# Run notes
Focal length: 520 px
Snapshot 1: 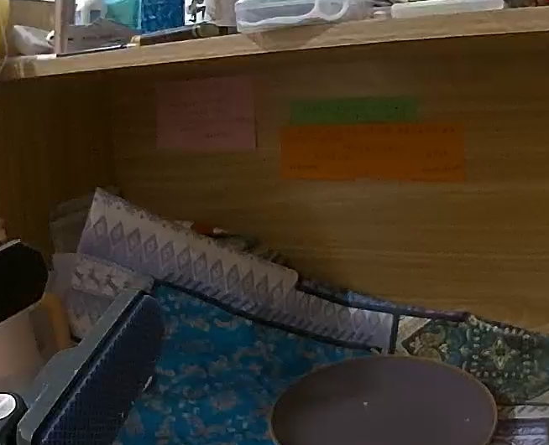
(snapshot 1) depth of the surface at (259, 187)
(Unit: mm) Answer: ~610 mm
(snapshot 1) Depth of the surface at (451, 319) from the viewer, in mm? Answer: ~533 mm
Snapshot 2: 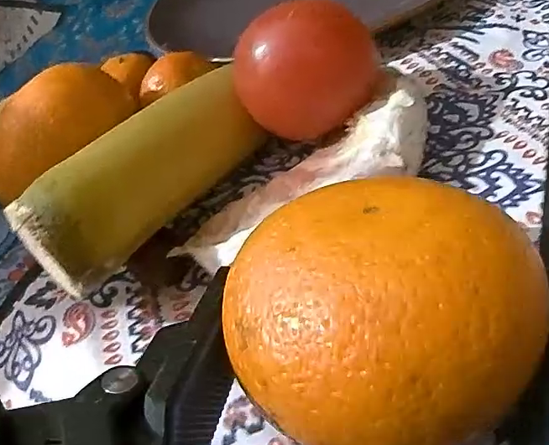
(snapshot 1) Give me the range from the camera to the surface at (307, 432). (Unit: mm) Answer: ~430 mm
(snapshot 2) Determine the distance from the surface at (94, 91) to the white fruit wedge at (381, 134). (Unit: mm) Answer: ~101 mm
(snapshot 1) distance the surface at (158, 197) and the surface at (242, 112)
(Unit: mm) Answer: ~178 mm
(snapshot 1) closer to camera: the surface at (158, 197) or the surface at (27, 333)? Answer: the surface at (27, 333)
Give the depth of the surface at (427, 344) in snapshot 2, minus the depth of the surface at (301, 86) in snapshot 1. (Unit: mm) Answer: -482 mm
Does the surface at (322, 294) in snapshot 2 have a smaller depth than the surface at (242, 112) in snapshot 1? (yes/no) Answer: yes
